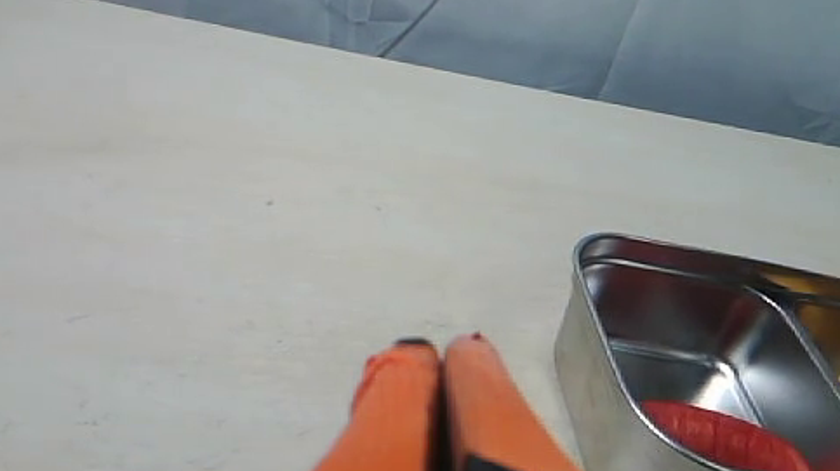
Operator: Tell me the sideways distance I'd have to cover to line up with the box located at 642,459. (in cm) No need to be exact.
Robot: Roughly 8 cm to the right for the box located at 642,459.
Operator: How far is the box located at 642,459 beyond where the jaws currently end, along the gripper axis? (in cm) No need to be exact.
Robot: That'd be 17 cm.
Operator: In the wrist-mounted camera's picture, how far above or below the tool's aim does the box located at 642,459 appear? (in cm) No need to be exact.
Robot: You need 15 cm down.
